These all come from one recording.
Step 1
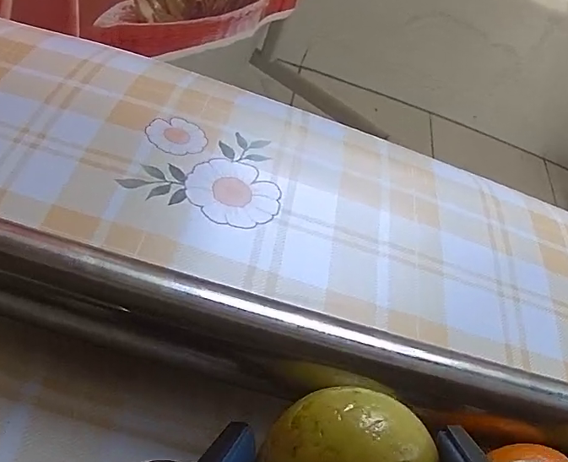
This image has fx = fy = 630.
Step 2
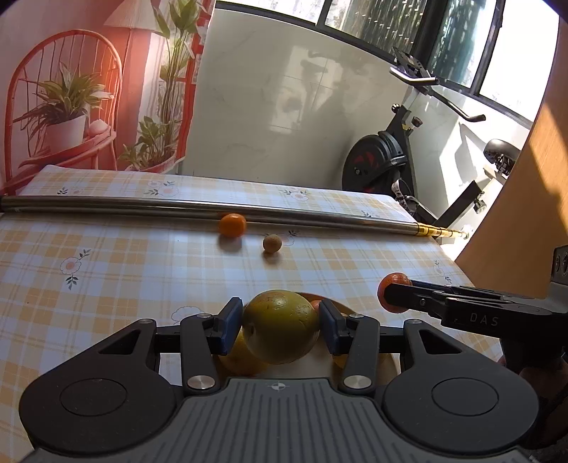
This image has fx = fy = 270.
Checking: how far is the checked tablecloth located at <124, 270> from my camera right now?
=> 0.287 m
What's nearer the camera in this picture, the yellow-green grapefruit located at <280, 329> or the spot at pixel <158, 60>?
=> the yellow-green grapefruit located at <280, 329>
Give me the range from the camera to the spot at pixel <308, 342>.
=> 0.135 m
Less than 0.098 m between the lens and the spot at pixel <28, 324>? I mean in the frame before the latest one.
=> no
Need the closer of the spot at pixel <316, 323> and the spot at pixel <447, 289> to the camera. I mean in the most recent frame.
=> the spot at pixel <316, 323>
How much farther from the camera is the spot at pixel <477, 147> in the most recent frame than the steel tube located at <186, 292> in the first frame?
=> 0.784 m
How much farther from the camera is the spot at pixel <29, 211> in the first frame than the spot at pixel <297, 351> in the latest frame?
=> 0.079 m
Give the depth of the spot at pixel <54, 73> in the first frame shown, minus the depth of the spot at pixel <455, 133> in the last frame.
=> -0.801 m
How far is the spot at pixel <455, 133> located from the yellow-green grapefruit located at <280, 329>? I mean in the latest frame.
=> 1.449 m
